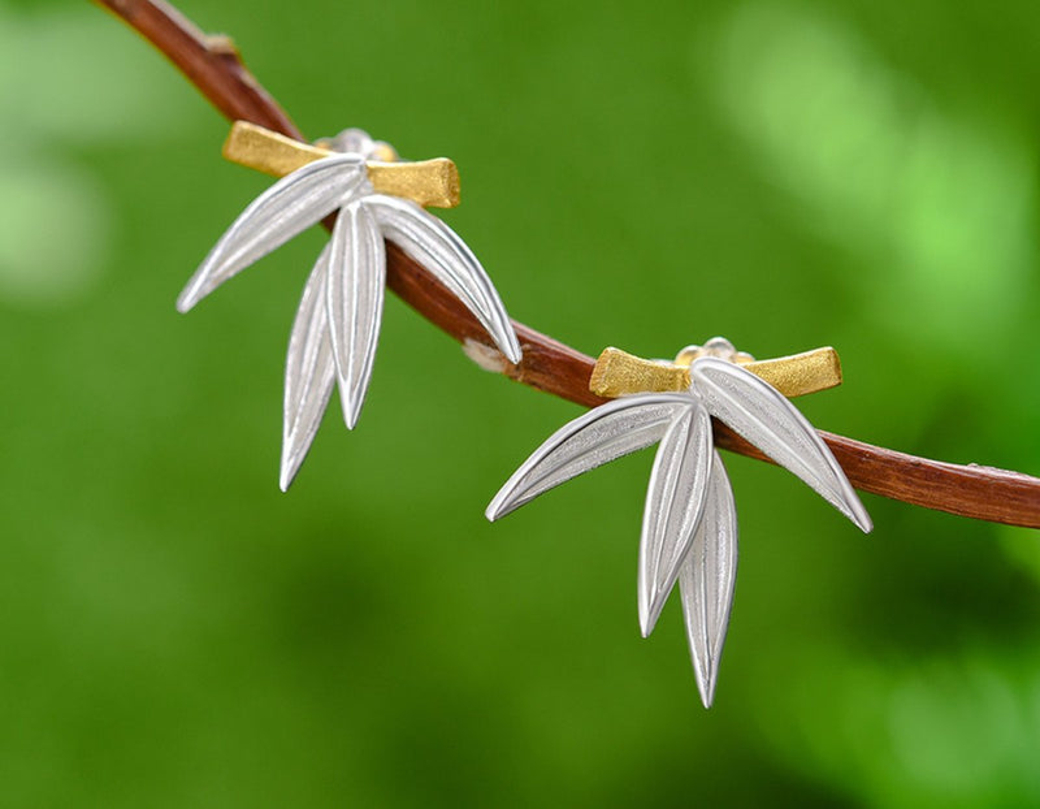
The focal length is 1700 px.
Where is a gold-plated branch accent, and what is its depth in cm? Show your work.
Location: (677, 373)
Edges: (592, 376), (839, 371)
Apparent size = √((839 − 592)² + (376 − 371)²) = 247 px
Real size ≈ 1.7 cm
Depth = focal length × real size / apparent size = 1700 × 1.7 / 247 = 11.7 cm
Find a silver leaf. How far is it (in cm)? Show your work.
Location: (710, 579)
Edges: (705, 706), (718, 454)
Apparent size = √((718 − 705)² + (706 − 454)²) = 252 px
Real size ≈ 1.7 cm
Depth = focal length × real size / apparent size = 1700 × 1.7 / 252 = 11.5 cm
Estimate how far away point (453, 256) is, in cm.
11.6
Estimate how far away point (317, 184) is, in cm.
12.0
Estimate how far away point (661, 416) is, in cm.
11.4
